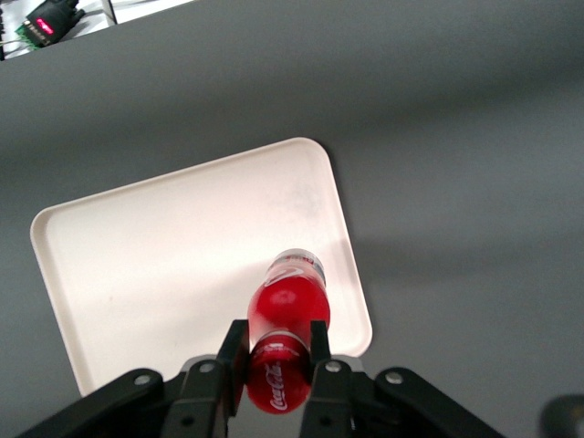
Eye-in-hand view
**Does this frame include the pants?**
No.

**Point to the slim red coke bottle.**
(287,315)

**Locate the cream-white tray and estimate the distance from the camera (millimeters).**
(164,265), 426 mm

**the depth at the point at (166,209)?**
419 mm.

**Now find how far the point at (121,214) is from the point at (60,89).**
165 mm.

